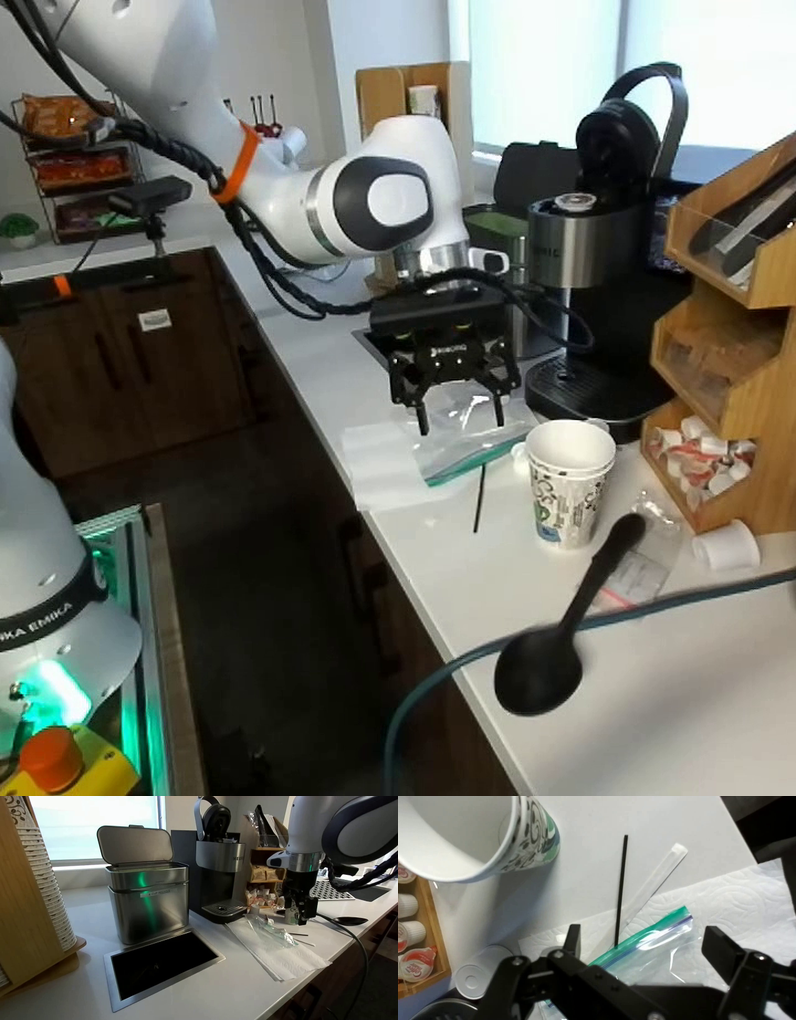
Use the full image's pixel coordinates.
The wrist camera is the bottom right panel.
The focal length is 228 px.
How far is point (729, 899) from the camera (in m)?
0.225
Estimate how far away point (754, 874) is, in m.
0.220
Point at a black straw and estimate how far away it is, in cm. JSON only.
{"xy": [621, 889], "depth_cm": 24.0}
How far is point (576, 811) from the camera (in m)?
0.239
